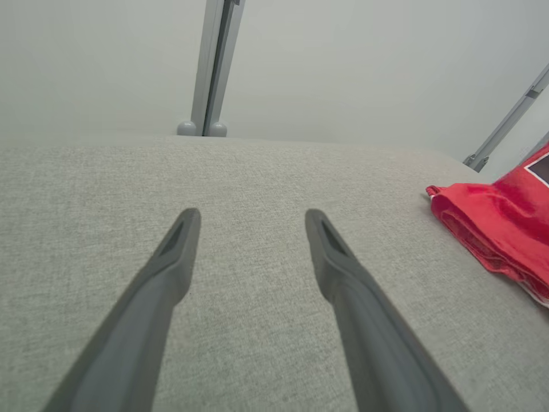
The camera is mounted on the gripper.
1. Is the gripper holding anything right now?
No, its two fingers are open with nothing between them.
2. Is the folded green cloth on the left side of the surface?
The cloth is actually red, and it lies on the right side.
3. Distance of the garment @ (531, 229) from camera < 10 cm? Return a boolean.
false
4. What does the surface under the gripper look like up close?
It is a pale grey surface with a fine, speckled, fabric-like texture.
